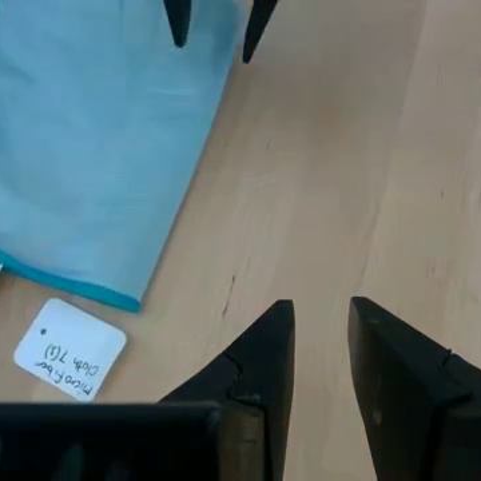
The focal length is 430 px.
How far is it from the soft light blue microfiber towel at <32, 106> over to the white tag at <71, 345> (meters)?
around 0.136 m
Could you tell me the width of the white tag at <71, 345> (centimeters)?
around 4.3 cm
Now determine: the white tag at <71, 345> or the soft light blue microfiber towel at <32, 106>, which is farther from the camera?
the soft light blue microfiber towel
